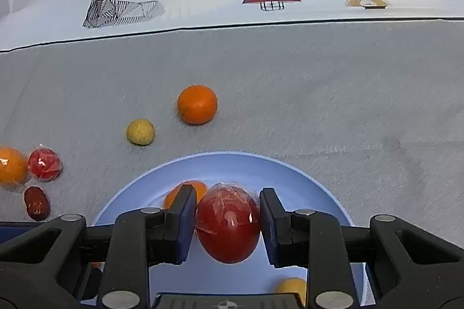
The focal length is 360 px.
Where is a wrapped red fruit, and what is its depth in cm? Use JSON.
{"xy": [228, 229], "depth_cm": 12.4}
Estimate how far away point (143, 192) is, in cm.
28.2
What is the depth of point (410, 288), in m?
0.056
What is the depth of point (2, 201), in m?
0.299
